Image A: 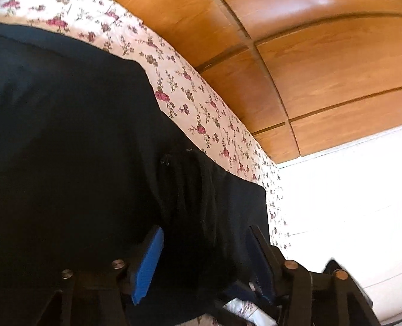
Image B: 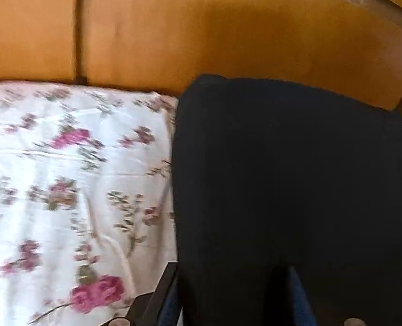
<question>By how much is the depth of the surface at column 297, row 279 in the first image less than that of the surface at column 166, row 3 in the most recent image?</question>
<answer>177 mm.</answer>
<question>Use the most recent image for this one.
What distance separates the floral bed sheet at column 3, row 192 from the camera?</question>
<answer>160 mm.</answer>
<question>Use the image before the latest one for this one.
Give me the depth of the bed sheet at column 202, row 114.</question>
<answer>341 mm.</answer>
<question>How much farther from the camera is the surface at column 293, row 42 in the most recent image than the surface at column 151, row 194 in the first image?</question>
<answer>110 mm.</answer>
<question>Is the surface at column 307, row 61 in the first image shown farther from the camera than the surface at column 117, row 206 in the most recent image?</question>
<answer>Yes.</answer>
